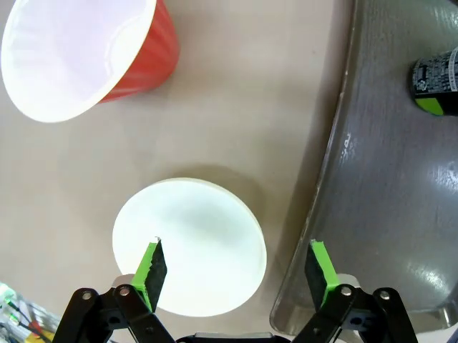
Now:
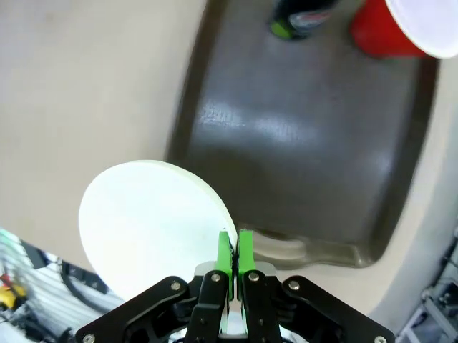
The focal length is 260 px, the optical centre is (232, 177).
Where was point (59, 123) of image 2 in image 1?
[108, 205]
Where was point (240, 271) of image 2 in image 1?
on the gripper
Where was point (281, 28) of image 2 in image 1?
[443, 107]
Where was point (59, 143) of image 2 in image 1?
[111, 230]
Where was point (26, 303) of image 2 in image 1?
out of view
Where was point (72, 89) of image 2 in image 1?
[126, 158]
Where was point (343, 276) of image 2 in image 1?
[424, 333]
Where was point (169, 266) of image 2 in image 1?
out of view
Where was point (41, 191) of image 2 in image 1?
[89, 280]
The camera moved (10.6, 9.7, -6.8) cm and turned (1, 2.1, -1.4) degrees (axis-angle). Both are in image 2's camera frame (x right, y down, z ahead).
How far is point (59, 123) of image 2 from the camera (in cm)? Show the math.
Match in image 1: (108, 205)
Lens distortion: too large to triangulate
Estimated depth ≈ 28.6 cm
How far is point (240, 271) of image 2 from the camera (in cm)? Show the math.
Match in image 1: it moves with the camera, so can't triangulate
Estimated depth ≈ 11.0 cm
